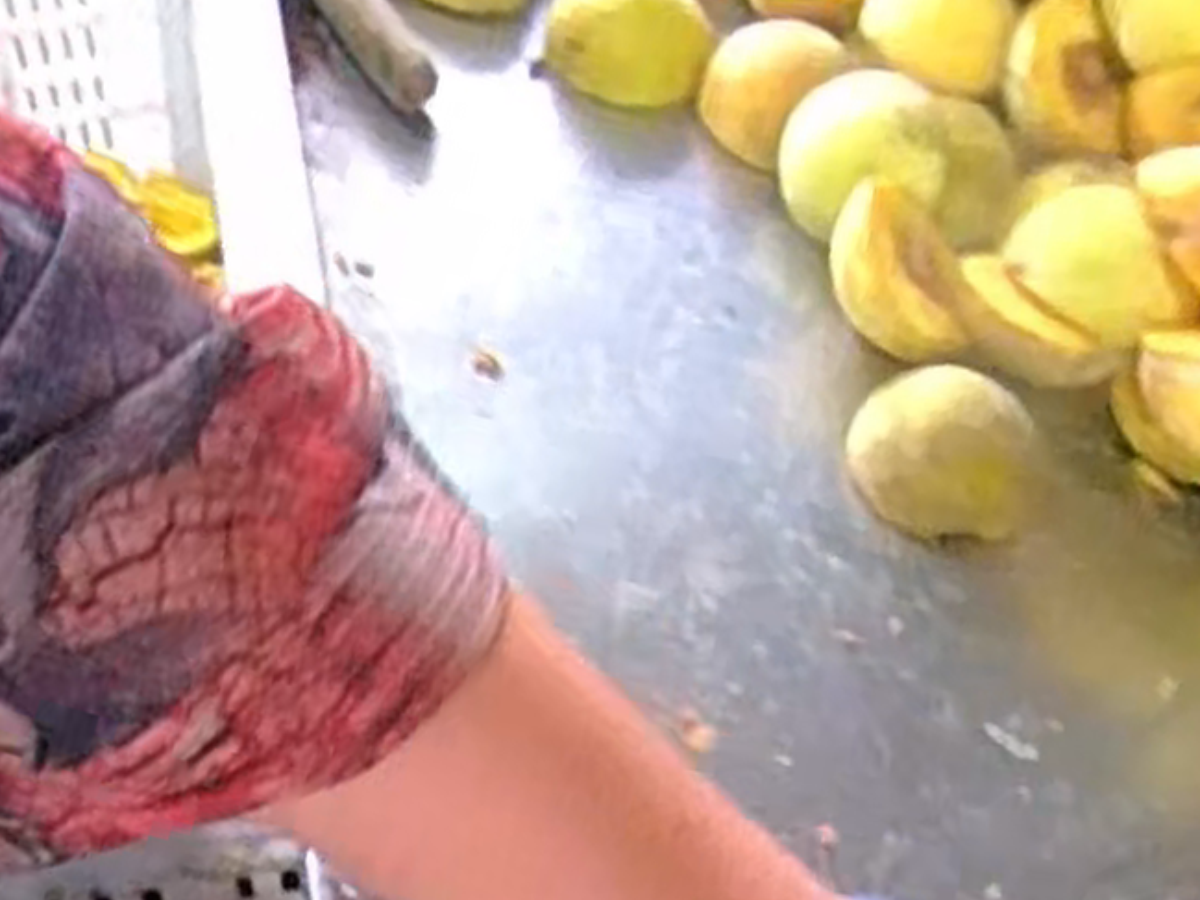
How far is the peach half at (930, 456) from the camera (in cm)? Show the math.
Edge pixels: (842, 454), (1043, 454)
Real size ≈ 6.2 cm
Apparent size = 1043 - 842 = 201 px
Focal length ≈ 1470 px
Depth = focal length × real size / apparent size = 1470 × 6.2 / 201 = 45.3 cm
